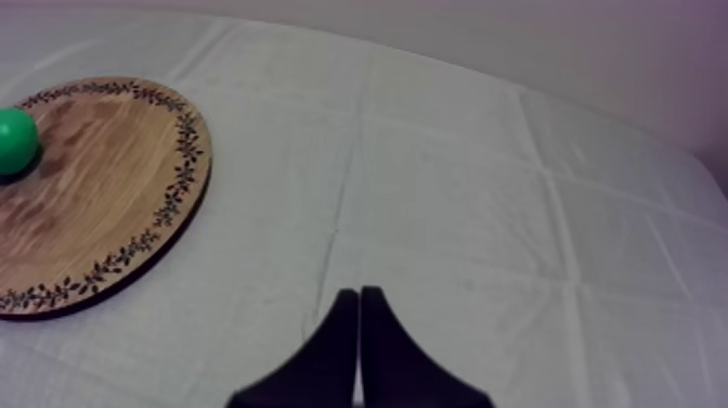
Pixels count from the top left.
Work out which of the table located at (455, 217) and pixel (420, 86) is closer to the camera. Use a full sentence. Between pixel (420, 86) and the table located at (455, 217), the nearer to the camera turns out to be the table located at (455, 217).
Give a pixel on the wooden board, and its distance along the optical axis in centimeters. (107, 185), 31.1 cm
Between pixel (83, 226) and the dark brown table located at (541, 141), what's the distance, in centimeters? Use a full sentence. I don't see a dark brown table.
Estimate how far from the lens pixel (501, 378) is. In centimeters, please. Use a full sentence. Along the camera's viewing axis, pixel (501, 378) is 28.1 cm out.
